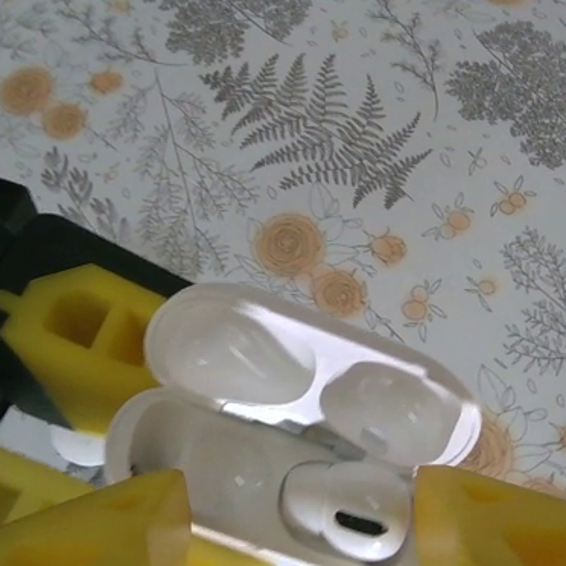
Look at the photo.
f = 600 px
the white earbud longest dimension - 2 cm
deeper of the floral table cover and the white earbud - the floral table cover
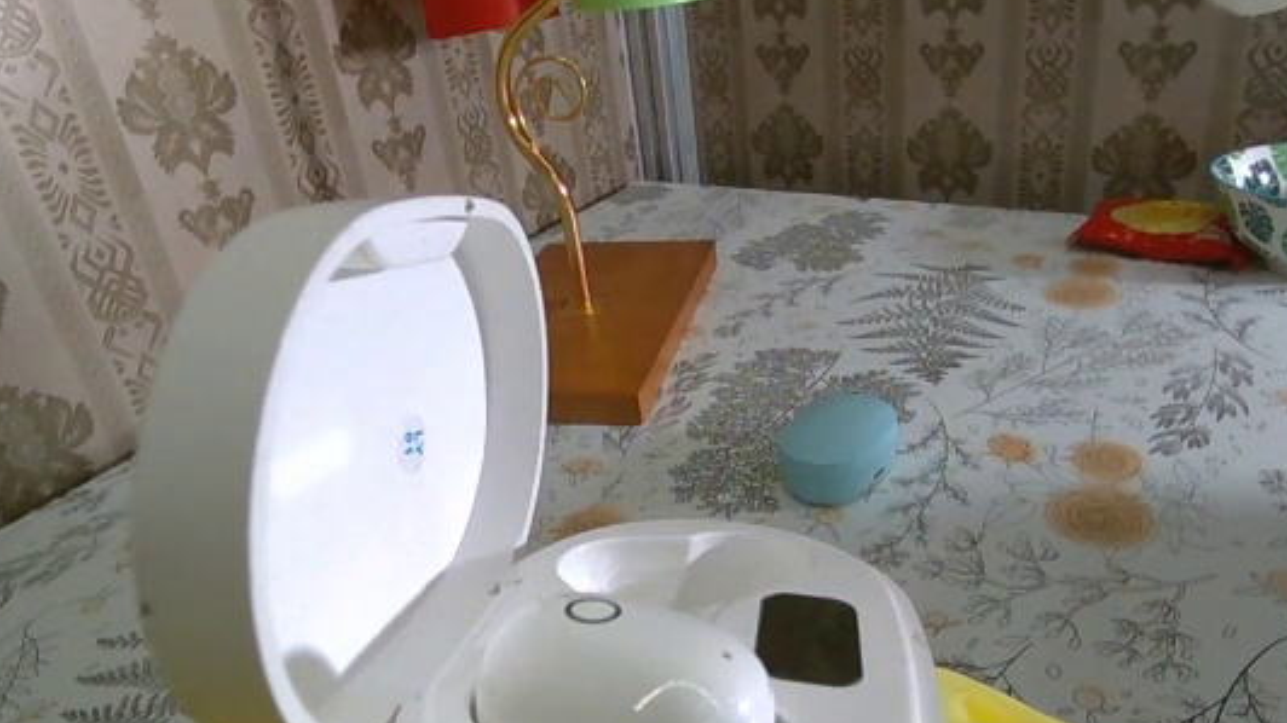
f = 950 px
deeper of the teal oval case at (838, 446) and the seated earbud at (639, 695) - the teal oval case
